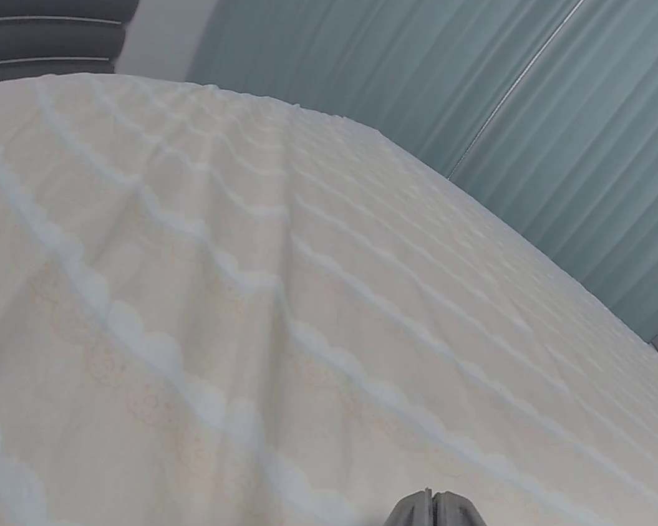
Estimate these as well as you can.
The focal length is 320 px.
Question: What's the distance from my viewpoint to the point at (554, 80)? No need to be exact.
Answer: 109 centimeters.

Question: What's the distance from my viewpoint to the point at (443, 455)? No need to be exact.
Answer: 14 centimeters.

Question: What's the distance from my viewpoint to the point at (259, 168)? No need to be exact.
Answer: 36 centimeters.

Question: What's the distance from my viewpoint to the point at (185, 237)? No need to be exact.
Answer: 21 centimeters.

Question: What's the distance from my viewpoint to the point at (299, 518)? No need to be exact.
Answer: 10 centimeters.

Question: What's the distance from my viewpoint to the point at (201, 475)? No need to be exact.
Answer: 10 centimeters.

